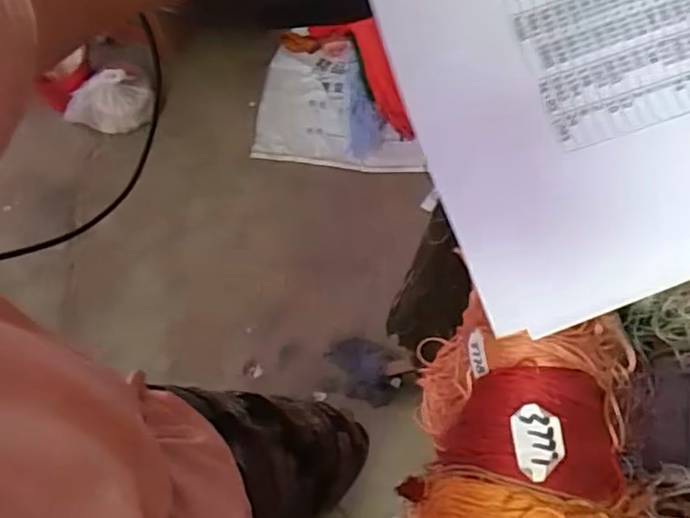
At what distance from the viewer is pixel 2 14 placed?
0.268m

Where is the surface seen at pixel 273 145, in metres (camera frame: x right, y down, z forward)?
(-0.181, -0.285, 1.554)

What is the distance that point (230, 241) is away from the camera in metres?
1.445

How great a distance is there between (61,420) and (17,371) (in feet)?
0.096

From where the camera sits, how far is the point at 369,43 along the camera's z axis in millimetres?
1531

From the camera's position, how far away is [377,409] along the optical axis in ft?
4.250

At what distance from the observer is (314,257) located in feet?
4.579

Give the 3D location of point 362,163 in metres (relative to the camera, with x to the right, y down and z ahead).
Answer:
(0.043, -0.233, 1.511)

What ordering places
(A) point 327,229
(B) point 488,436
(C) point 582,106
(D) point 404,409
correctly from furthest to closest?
(A) point 327,229 → (D) point 404,409 → (C) point 582,106 → (B) point 488,436

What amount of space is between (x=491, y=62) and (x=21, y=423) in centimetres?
28.0

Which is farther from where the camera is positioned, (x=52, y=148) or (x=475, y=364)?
(x=52, y=148)

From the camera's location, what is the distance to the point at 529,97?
322 millimetres

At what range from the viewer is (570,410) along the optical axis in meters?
0.278

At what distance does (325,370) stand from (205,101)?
2.717ft

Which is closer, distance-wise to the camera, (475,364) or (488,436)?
(488,436)

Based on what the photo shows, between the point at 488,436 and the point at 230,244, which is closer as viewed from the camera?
the point at 488,436

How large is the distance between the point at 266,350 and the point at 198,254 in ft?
0.928

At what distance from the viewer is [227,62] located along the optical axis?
1.746m

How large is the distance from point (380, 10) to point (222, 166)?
1243mm

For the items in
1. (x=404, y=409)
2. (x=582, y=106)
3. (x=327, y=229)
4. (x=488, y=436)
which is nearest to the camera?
(x=488, y=436)

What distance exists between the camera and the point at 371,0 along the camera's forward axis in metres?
0.335

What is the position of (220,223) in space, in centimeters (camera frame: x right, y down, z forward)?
(-29.2, -8.4, 145.3)

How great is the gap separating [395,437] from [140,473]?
1022mm
